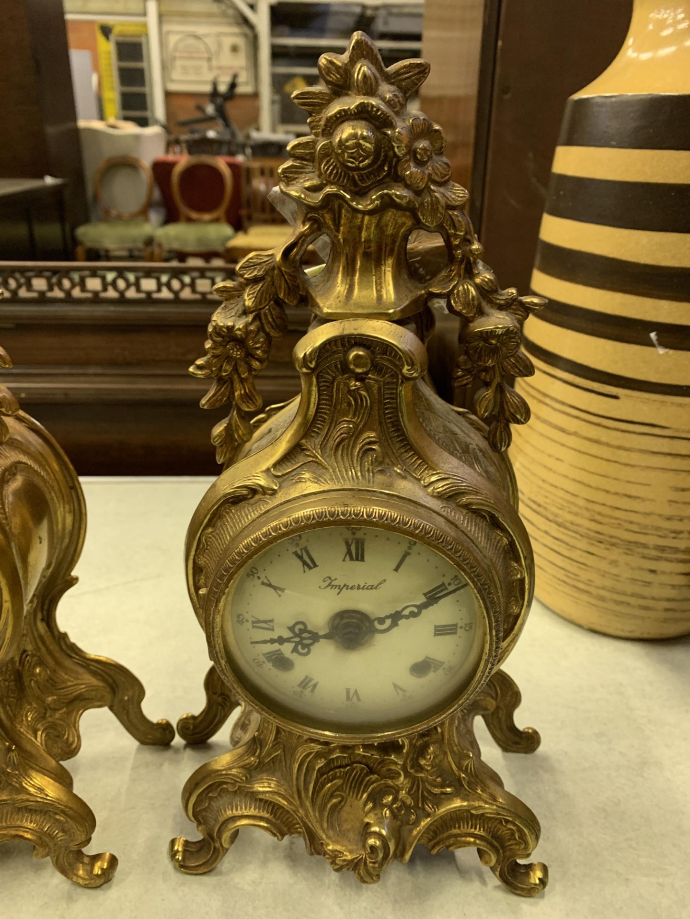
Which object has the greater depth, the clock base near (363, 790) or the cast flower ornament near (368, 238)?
The clock base
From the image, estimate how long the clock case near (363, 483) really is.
About 33.7 cm
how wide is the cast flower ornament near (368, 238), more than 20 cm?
No
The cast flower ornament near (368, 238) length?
About 17.1 cm
